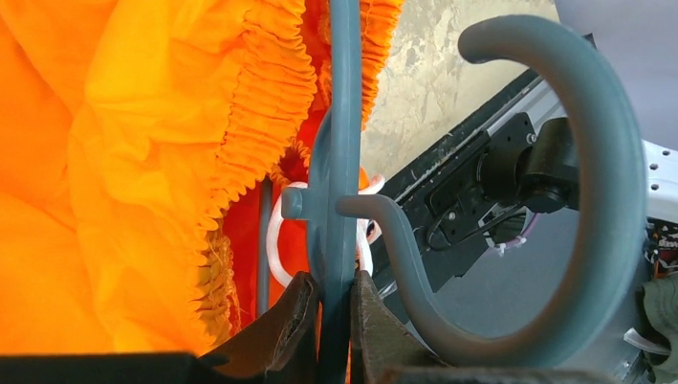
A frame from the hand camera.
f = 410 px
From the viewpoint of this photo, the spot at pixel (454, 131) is 48 centimetres away.
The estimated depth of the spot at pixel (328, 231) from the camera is 13 centimetres.
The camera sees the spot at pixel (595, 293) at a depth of 6 centimetres.
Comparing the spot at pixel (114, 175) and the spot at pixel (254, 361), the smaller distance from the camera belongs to the spot at pixel (254, 361).
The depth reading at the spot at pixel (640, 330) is 69 centimetres.
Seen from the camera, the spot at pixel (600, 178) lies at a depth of 6 centimetres.
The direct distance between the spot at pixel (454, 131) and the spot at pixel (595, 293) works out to 44 centimetres.
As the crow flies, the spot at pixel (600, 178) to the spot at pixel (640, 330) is 83 centimetres.
